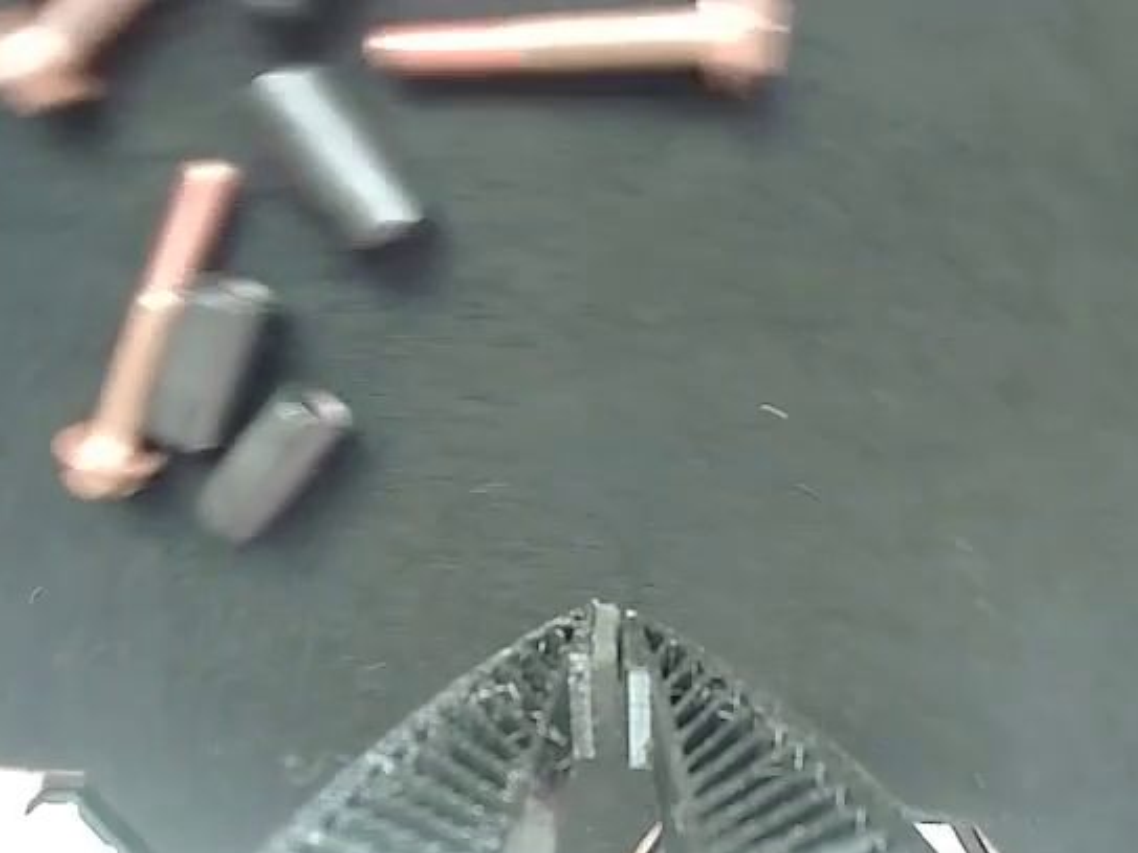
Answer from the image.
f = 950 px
Operator: Estimate the true distance between the sleeve at (342, 158) and the single bolt at (581, 42). [inches] Roughly is fine. Tell me briefly.
Robot: It's about 2 in.
